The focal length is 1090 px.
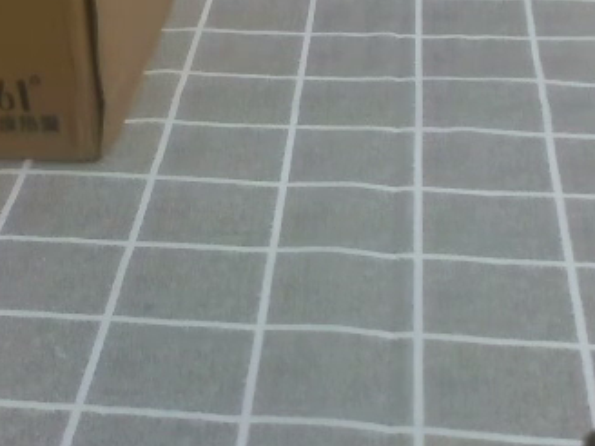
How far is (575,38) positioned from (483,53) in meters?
0.042

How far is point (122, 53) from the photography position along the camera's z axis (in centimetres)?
41.5

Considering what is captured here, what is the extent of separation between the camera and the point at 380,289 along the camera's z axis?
1.148ft

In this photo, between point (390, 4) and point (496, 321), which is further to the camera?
point (390, 4)

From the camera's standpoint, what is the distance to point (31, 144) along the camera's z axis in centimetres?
40.2

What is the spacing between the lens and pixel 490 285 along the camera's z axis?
0.351 m

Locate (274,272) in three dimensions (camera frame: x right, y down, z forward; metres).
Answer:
(-0.007, 0.016, 0.356)

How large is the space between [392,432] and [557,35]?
9.74 inches

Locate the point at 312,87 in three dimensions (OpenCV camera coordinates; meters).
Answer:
(0.006, -0.055, 0.452)

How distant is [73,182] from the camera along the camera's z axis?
398 mm

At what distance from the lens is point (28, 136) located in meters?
0.401

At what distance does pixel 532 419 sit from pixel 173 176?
16.3 centimetres

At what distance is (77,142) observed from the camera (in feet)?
1.314

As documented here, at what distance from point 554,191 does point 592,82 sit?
0.080 metres

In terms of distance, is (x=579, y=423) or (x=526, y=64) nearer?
(x=579, y=423)

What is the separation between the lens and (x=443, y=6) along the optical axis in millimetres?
510

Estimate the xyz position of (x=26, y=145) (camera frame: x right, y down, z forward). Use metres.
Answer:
(-0.101, -0.029, 0.403)

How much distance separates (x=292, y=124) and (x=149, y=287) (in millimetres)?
109

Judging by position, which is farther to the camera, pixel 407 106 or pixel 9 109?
pixel 407 106

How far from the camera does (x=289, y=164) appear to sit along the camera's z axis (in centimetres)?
40.7

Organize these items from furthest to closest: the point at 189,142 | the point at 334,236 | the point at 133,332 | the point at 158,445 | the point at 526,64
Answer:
the point at 526,64 > the point at 189,142 > the point at 334,236 > the point at 133,332 > the point at 158,445

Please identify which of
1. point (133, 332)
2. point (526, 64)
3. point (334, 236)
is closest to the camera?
point (133, 332)

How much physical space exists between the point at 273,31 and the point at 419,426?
241mm
